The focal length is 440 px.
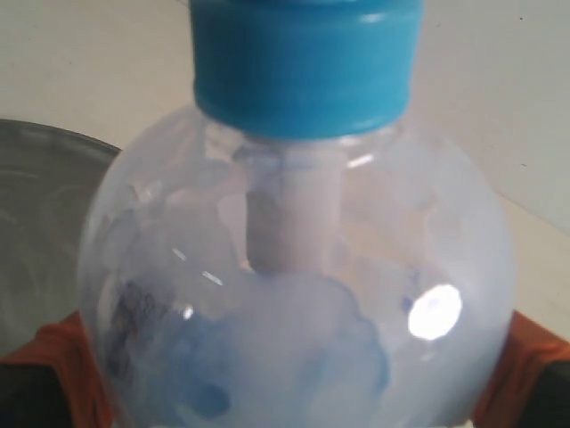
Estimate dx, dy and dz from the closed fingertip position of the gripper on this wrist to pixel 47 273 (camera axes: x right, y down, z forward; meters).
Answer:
(-0.135, 0.010, 0.131)

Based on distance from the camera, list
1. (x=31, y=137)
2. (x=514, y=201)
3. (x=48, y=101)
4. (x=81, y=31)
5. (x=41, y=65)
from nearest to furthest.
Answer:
(x=31, y=137) < (x=48, y=101) < (x=41, y=65) < (x=81, y=31) < (x=514, y=201)

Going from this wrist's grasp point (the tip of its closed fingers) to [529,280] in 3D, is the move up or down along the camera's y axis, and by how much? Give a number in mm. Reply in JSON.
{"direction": "down", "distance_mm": 43}

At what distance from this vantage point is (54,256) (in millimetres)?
260

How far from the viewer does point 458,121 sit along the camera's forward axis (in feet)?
1.639

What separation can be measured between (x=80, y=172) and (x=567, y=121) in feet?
1.491

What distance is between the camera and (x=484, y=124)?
487mm

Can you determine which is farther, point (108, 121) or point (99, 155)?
point (108, 121)

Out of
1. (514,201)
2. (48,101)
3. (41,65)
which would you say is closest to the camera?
(48,101)

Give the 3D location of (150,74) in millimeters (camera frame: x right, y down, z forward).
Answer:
(-134, -124, 447)

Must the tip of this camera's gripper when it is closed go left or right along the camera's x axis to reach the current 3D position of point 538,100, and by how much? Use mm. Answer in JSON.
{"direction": "right", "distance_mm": 258}

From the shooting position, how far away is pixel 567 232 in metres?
0.498

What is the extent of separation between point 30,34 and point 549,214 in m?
0.575

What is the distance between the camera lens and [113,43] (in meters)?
0.464

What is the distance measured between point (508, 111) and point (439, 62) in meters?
0.089

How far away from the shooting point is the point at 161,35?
515 mm

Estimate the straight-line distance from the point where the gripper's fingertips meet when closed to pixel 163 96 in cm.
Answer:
35.2

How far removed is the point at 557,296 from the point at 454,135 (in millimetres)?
199

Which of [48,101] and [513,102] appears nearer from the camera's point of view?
[48,101]

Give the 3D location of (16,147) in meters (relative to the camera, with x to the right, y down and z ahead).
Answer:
(-0.181, -0.034, 0.301)

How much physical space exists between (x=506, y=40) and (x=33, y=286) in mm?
456

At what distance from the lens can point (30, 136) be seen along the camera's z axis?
1.012 feet

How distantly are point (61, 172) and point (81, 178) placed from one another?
13mm

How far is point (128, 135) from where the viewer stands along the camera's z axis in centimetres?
36.7

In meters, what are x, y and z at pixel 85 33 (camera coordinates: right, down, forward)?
(-0.205, -0.169, 0.459)

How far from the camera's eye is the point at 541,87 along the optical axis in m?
0.445
